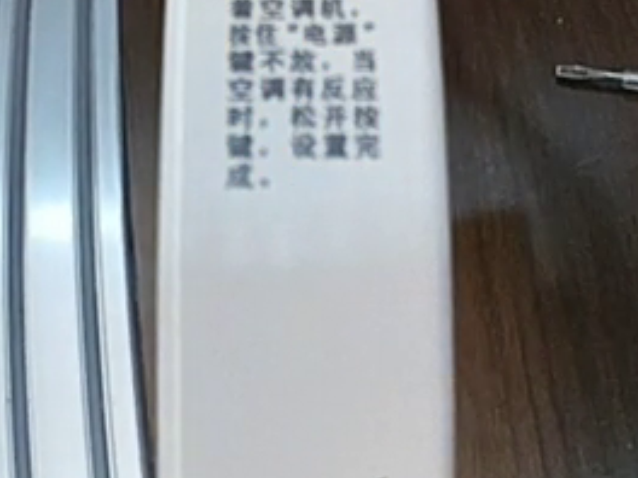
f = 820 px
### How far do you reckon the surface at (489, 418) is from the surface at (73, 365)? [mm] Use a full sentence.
The vector from the surface at (489, 418) to the surface at (73, 365) has a length of 136 millimeters.

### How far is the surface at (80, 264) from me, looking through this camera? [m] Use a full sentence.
The distance between the lens and the surface at (80, 264) is 0.277 meters.

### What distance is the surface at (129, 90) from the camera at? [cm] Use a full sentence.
The range from the camera to the surface at (129, 90) is 30.0 centimeters.

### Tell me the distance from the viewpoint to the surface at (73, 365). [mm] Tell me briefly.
The surface at (73, 365) sits 264 millimeters from the camera.

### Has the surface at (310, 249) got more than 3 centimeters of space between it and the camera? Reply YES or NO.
YES

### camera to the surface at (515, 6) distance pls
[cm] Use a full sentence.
Looking through the camera, the surface at (515, 6) is about 28.0 centimeters away.

